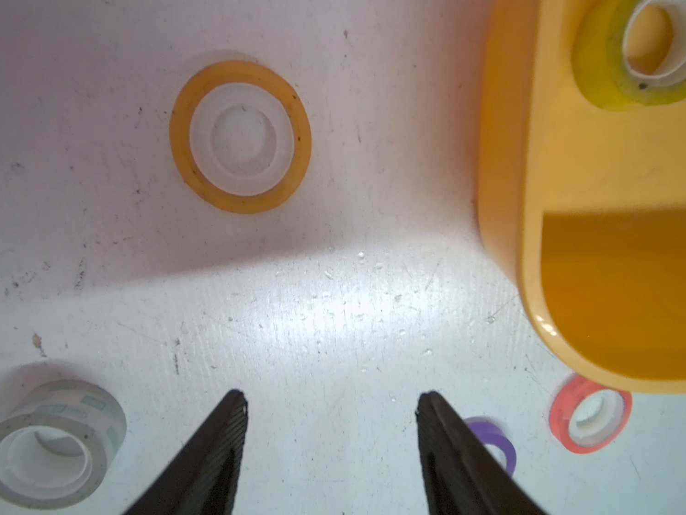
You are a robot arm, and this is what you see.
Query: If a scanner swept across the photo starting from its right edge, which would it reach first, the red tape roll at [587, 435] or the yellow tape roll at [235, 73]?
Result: the red tape roll
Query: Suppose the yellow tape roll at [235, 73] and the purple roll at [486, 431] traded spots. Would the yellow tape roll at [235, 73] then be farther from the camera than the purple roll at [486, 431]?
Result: yes
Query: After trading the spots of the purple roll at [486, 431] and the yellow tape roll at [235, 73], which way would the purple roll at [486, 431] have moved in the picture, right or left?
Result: left
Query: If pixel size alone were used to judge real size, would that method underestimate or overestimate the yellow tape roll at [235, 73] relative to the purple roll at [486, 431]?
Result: overestimate
